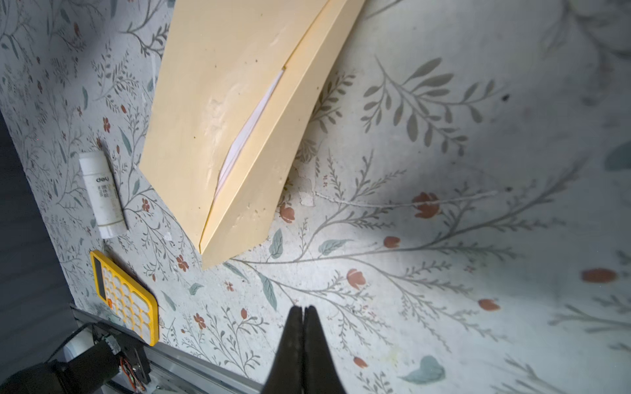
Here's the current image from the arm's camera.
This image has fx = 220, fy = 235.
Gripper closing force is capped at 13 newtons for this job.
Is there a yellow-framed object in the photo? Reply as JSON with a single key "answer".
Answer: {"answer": "yes"}
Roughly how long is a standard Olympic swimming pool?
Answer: 50 metres
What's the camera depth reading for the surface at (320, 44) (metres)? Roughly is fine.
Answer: 0.11
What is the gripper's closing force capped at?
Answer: 13 newtons
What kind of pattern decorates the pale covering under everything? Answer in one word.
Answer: Floral
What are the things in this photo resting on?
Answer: They are resting on a flat surface with a pale, printed covering.
